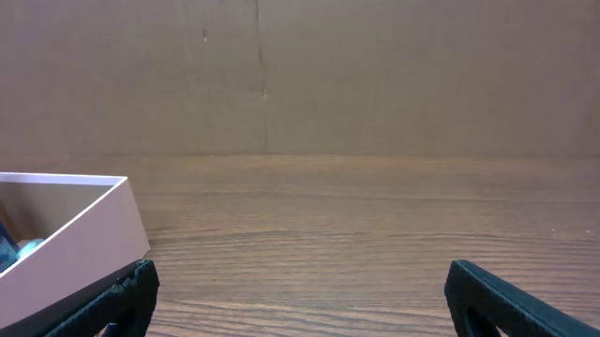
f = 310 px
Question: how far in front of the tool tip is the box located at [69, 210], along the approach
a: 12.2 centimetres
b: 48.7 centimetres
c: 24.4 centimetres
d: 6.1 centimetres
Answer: c

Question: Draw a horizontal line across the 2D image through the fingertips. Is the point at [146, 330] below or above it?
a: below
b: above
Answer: a

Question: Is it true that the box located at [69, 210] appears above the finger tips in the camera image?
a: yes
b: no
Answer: a

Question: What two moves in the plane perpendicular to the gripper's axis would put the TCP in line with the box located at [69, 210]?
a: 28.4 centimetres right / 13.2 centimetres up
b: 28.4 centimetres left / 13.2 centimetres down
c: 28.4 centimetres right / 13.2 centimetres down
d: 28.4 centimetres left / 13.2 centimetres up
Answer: b

